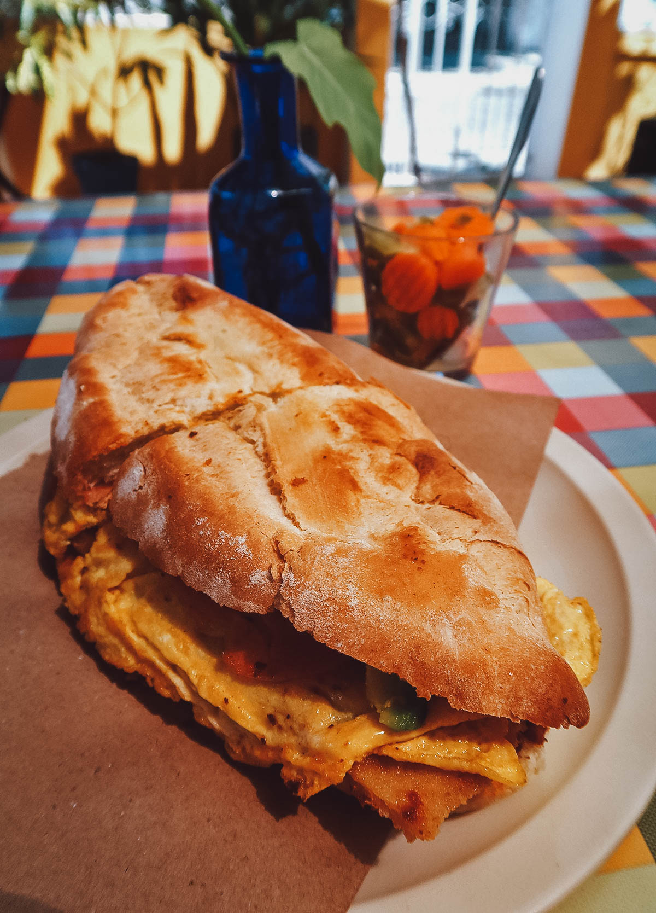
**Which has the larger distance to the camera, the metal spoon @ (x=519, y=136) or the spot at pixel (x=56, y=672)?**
The metal spoon @ (x=519, y=136)

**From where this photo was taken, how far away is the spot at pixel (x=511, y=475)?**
Around 13.3 inches

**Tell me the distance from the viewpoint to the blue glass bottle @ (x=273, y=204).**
Around 15.3 inches

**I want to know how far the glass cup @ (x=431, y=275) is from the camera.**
Around 15.1 inches

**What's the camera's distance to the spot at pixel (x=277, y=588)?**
Around 10.4 inches

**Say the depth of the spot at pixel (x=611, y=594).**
Around 11.6 inches

